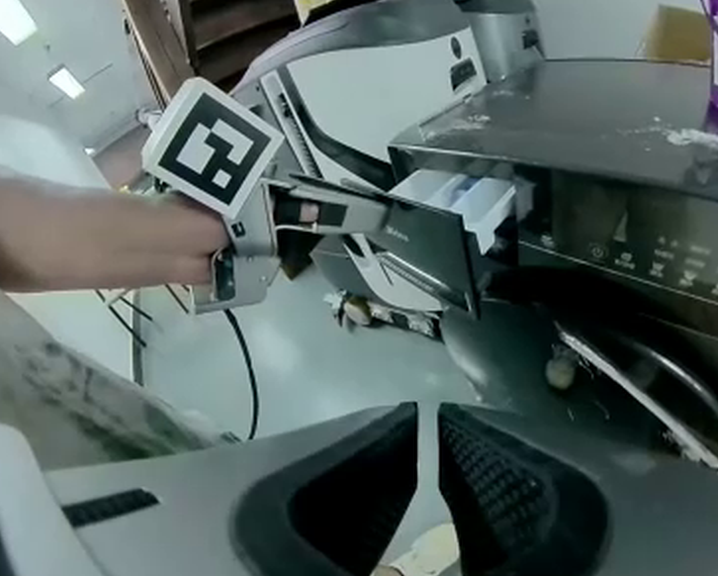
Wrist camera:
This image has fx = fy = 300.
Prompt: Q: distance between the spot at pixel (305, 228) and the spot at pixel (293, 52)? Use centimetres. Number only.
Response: 59.7

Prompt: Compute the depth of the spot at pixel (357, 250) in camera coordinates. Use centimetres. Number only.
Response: 96.0

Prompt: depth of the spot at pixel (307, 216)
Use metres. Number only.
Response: 0.238

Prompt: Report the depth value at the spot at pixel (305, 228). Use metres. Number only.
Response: 0.243

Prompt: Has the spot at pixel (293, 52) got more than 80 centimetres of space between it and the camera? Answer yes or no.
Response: No

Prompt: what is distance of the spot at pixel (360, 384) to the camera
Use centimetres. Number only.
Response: 124.8

